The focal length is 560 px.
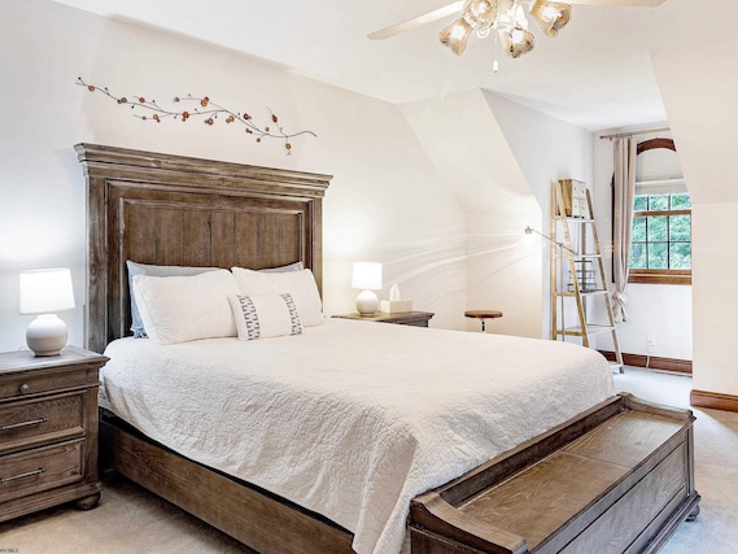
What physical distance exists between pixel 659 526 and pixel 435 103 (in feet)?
11.9

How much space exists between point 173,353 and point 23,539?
3.03 feet

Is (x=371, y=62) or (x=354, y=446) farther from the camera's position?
(x=371, y=62)

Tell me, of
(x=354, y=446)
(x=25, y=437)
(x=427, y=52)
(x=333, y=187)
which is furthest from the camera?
(x=333, y=187)

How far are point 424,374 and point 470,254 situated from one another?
3780 mm

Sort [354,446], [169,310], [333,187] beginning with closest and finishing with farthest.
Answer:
[354,446] < [169,310] < [333,187]

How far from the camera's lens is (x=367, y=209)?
469 centimetres

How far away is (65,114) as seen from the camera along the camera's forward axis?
118 inches

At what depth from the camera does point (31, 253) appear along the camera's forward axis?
2884mm

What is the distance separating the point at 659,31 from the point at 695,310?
2121 millimetres

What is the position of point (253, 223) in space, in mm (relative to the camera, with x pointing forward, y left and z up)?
(3748, 770, 355)

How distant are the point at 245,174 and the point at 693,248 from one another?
132 inches

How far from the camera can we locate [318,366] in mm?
2212

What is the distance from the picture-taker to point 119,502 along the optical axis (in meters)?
2.63

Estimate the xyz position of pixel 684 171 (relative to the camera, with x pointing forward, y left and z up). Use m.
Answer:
(4.12, -2.34, 0.78)

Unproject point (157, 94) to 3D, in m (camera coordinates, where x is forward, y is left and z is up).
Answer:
(3.38, 1.27, 1.10)

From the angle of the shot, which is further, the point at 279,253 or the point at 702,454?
the point at 279,253

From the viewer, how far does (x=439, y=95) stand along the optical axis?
15.2ft

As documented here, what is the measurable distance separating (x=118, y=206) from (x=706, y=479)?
11.3 feet

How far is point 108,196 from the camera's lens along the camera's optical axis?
3055 mm

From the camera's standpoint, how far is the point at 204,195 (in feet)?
11.4

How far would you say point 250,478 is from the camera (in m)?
1.98

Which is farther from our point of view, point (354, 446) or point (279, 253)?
point (279, 253)
